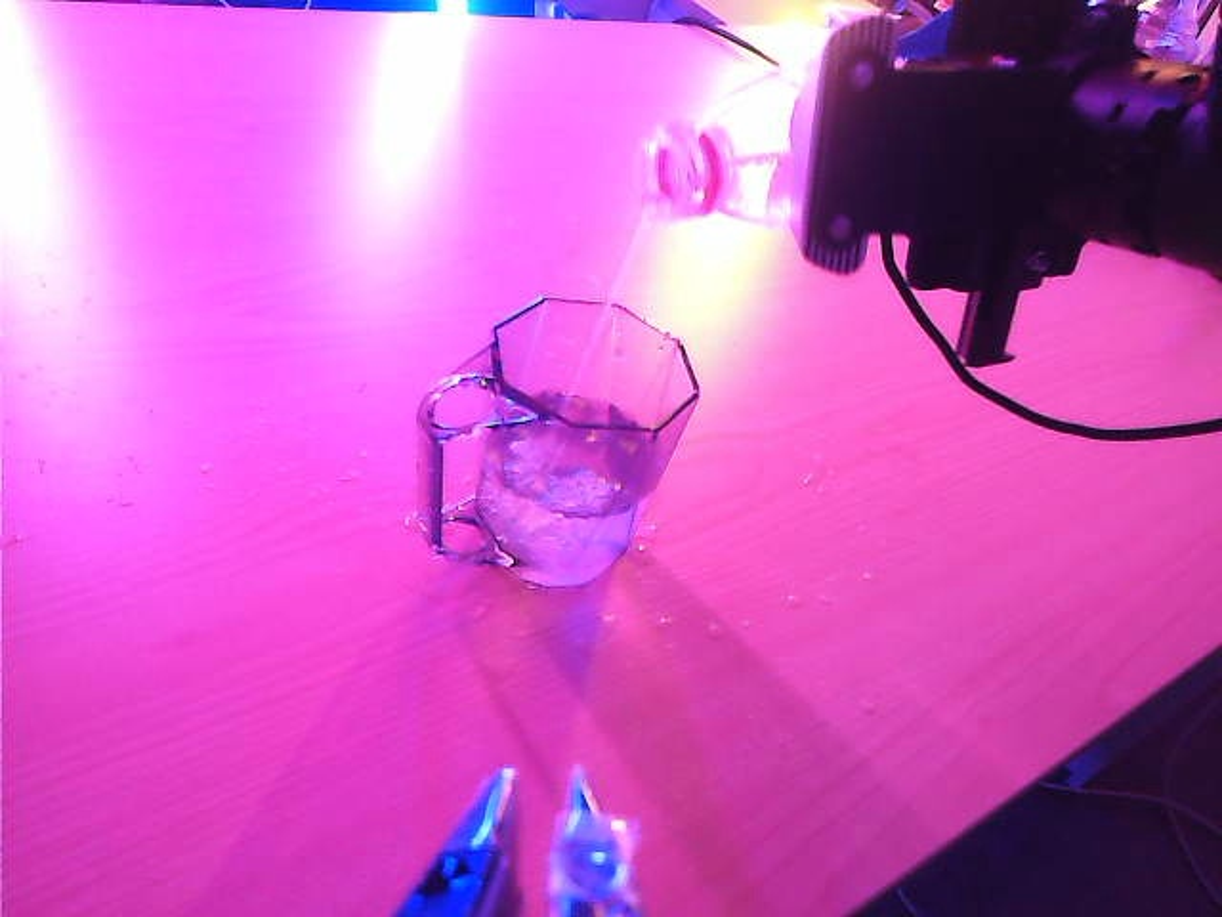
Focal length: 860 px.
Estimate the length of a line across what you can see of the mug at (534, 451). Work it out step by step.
True size: about 12.3 cm
Opposite edges: (483, 560), (607, 301)
Apparent size = sqrt((607 - 483)^2 + (560 - 301)^2) = 287 px
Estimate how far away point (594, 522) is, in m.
0.344
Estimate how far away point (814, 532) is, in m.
0.447
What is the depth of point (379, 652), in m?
0.339
